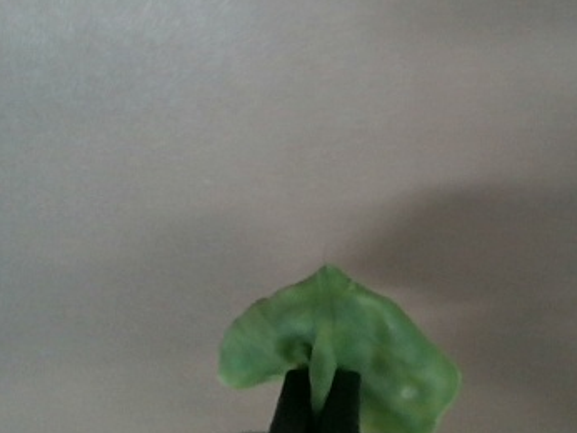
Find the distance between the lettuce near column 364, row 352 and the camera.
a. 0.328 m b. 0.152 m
b. 0.152 m
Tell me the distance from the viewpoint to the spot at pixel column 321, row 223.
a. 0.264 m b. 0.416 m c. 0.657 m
a. 0.264 m
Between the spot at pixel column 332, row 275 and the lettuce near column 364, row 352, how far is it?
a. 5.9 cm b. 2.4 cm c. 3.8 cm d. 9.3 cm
b. 2.4 cm
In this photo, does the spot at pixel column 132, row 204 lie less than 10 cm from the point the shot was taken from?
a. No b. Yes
a. No
